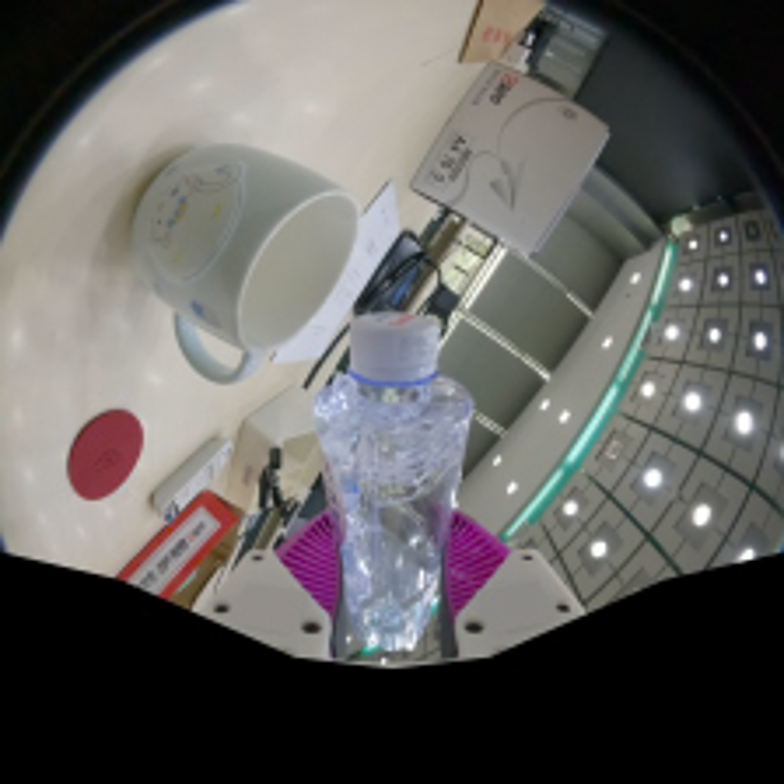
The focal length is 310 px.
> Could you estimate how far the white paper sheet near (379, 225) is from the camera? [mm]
420 millimeters
